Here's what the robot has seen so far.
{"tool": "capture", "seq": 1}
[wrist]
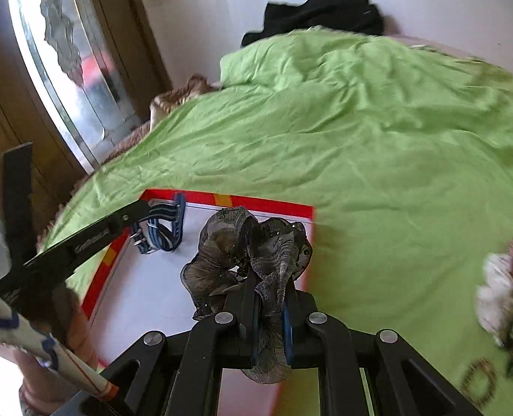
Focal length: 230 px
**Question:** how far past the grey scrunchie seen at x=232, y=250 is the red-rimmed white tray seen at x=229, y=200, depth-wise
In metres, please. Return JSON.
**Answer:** {"estimate_m": 0.189}

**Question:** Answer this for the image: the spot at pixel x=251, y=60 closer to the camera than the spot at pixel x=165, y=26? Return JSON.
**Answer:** {"estimate": true}

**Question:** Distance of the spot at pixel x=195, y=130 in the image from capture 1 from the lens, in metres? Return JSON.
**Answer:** {"estimate_m": 0.481}

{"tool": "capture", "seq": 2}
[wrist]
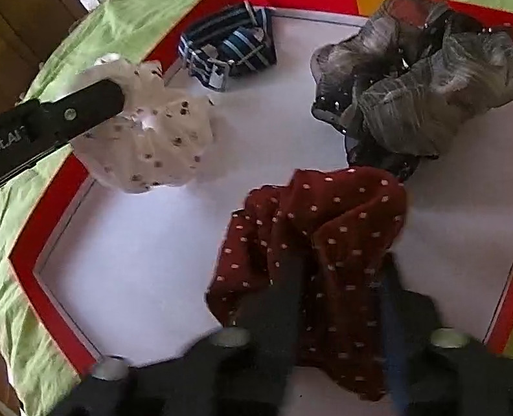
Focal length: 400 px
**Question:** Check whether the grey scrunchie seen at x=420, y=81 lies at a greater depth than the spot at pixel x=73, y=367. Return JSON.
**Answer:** {"estimate": false}

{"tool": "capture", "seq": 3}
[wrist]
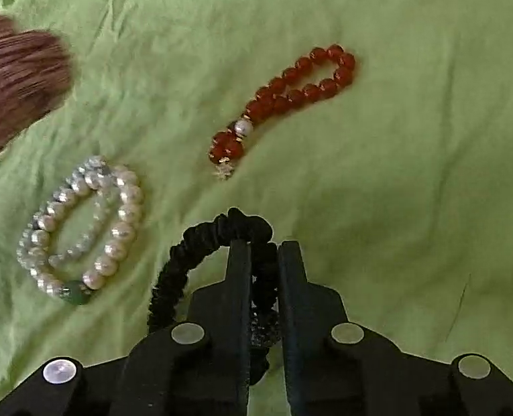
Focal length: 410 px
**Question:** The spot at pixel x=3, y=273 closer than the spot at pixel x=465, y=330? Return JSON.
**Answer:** {"estimate": false}

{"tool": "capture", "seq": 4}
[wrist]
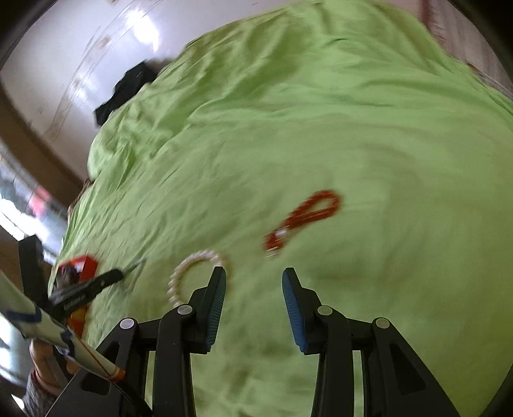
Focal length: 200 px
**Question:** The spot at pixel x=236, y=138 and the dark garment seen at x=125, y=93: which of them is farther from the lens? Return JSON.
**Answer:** {"estimate": "dark garment seen at x=125, y=93"}

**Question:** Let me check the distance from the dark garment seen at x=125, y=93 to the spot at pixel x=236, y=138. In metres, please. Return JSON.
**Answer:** {"estimate_m": 0.548}

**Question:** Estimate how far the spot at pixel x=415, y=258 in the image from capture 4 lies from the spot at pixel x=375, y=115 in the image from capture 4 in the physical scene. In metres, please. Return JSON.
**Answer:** {"estimate_m": 0.174}

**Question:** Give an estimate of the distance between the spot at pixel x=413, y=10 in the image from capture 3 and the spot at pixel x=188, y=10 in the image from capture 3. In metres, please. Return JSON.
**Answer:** {"estimate_m": 0.139}

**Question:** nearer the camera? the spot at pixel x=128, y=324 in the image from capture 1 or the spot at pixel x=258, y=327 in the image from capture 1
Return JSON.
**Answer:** {"estimate": "spot at pixel x=258, y=327 in the image from capture 1"}

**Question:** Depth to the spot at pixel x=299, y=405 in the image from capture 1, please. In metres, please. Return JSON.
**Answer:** {"estimate_m": 0.154}

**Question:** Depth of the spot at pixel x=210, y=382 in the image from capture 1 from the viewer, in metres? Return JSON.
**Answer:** {"estimate_m": 0.044}

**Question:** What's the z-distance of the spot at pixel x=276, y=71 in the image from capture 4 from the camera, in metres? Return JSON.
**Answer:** {"estimate_m": 0.282}

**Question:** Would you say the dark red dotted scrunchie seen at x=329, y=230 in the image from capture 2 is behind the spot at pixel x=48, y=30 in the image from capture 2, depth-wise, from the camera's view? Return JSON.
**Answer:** {"estimate": false}

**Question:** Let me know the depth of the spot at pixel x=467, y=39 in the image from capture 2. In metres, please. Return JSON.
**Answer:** {"estimate_m": 0.128}

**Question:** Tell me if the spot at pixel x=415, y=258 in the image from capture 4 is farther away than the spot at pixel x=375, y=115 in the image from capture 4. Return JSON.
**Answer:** {"estimate": false}

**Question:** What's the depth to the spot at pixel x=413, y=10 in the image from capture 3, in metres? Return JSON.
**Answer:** {"estimate_m": 0.160}

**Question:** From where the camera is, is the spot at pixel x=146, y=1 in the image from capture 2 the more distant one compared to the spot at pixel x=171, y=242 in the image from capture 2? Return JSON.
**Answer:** {"estimate": true}

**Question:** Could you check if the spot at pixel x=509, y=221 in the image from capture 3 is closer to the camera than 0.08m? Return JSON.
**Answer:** {"estimate": false}

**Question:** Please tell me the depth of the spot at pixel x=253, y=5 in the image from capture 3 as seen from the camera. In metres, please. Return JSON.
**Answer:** {"estimate_m": 0.209}

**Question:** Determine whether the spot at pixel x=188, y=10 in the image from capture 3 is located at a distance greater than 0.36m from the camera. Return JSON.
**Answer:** {"estimate": false}

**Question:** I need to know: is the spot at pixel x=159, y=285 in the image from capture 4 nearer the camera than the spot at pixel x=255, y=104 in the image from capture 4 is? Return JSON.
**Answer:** {"estimate": true}

